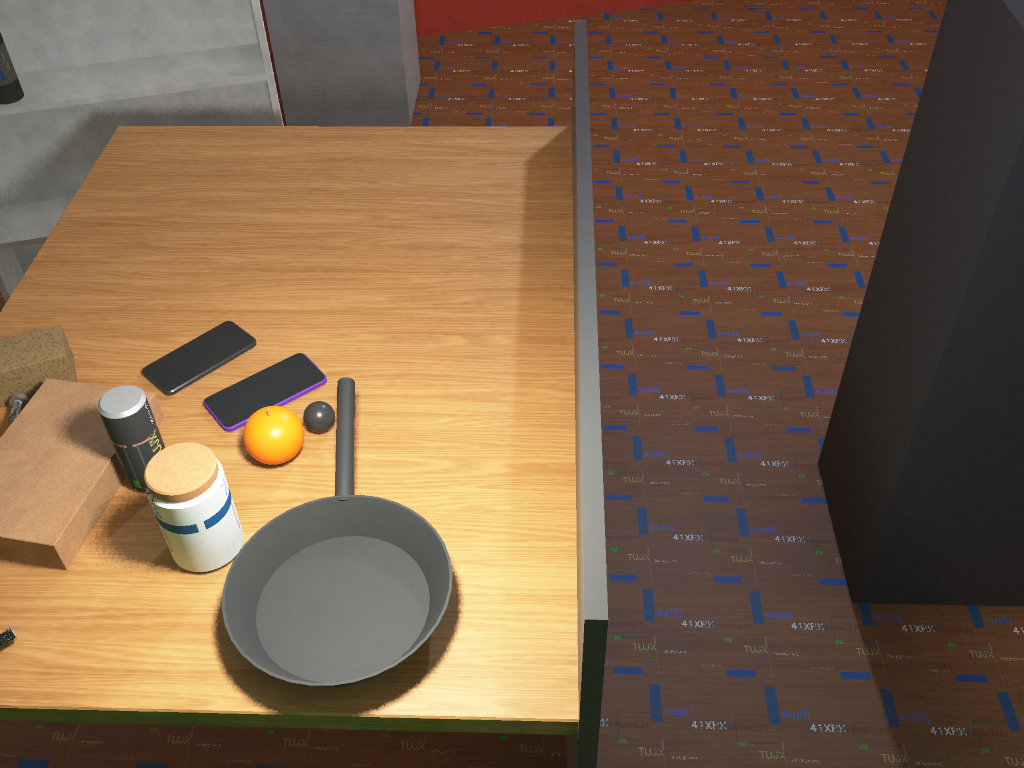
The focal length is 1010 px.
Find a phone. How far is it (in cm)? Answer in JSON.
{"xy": [264, 391], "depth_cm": 132.6}
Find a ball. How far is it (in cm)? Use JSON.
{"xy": [319, 416], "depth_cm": 125.4}
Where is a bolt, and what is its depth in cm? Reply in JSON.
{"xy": [17, 405], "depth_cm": 130.4}
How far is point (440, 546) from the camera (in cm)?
109.5
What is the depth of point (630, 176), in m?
2.974
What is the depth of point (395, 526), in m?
1.140
